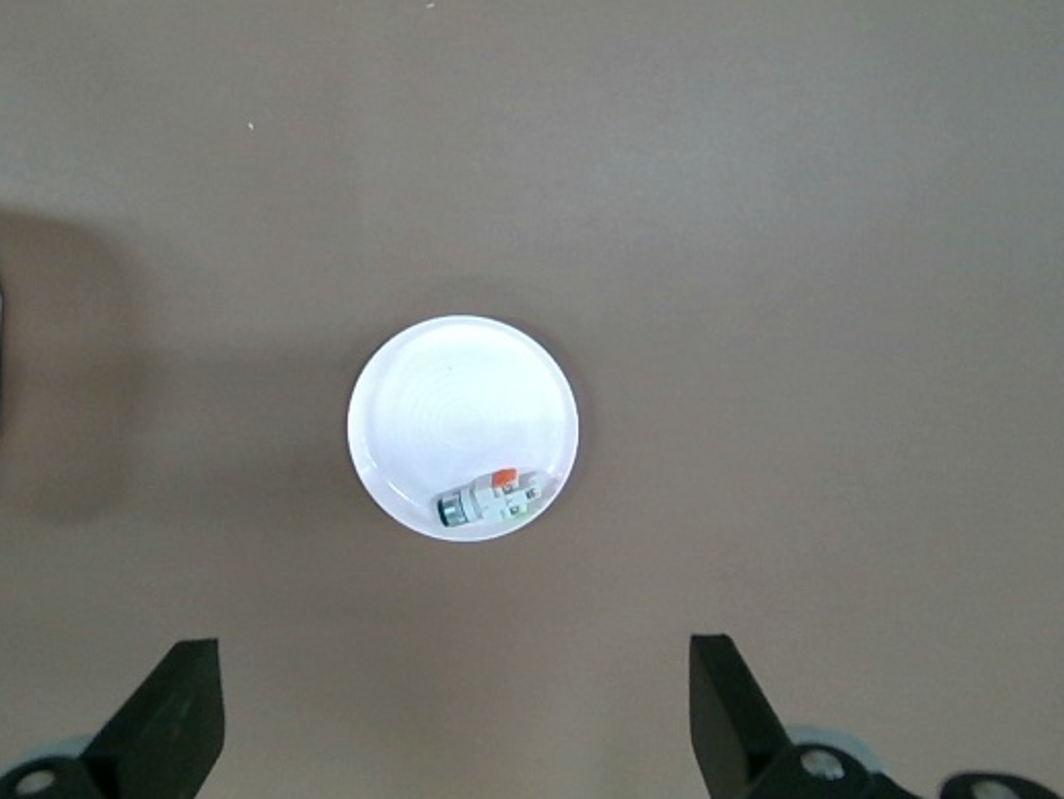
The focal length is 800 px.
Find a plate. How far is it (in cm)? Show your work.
Position in the image: (459, 398)
Opposite edges: (348, 428), (577, 428)
Apparent size = 577 - 348 = 229 px
Physical size ≈ 18.4 cm
Distance from the camera = focal length · physical size / apparent size = 800 · 18.4 / 229 = 64.3 cm
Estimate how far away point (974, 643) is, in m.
0.67
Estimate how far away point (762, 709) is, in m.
0.12
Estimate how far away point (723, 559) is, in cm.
66.5
